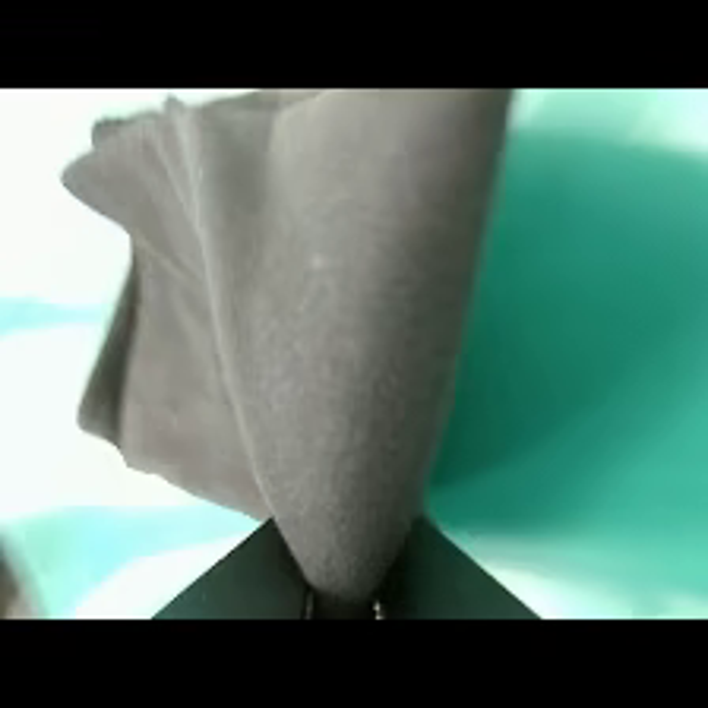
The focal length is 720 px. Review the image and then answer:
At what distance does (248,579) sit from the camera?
0.115 m

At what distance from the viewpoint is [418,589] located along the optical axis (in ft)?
0.377

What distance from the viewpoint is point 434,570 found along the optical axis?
0.120 metres

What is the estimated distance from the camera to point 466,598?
0.110 metres

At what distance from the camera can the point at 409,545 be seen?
13.0 centimetres

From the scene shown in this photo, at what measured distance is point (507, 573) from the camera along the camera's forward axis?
0.224m

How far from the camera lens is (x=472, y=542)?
23.1cm
